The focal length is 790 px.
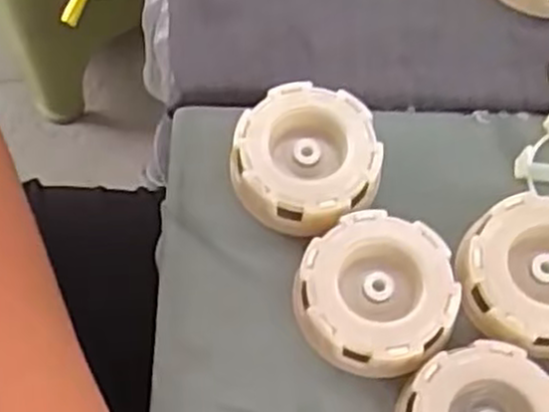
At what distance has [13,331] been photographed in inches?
9.81

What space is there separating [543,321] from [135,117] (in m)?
0.902

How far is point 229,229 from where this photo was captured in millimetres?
327

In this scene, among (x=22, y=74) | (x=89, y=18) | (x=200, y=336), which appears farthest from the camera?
(x=22, y=74)

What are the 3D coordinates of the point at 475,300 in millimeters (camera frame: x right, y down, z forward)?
(77, 36, 301)

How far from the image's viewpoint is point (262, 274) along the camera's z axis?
1.046ft

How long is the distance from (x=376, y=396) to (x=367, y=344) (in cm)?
2.8

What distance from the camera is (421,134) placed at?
35.2 cm

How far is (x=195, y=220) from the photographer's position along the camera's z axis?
0.328 meters

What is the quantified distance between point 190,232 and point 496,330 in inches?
5.06

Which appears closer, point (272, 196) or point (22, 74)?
point (272, 196)

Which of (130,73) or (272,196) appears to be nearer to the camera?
(272,196)

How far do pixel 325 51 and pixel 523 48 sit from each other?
9.0 centimetres

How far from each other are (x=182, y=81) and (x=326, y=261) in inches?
4.86

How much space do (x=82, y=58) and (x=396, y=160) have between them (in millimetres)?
797

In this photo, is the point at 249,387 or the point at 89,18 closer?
the point at 249,387

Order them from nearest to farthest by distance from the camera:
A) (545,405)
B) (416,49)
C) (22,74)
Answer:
1. (545,405)
2. (416,49)
3. (22,74)

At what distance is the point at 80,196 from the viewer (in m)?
0.431

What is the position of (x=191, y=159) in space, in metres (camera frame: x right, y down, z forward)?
(-0.036, -0.020, 0.339)

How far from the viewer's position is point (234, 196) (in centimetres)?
32.8

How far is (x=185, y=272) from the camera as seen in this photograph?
1.061ft

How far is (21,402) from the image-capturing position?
237 millimetres

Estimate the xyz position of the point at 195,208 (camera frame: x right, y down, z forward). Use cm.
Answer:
(-3.3, 0.1, 32.9)
